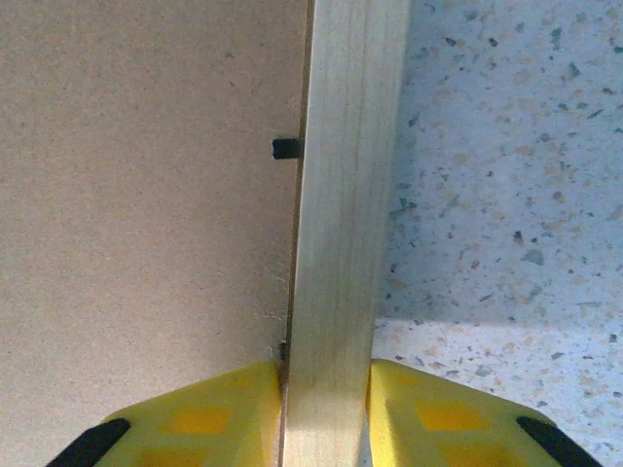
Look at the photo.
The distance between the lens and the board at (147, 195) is 11 cm.
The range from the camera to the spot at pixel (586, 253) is 10 cm.
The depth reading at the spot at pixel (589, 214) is 10 cm.
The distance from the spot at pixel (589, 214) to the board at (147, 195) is 12 cm.
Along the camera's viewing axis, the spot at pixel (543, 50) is 9 cm out.
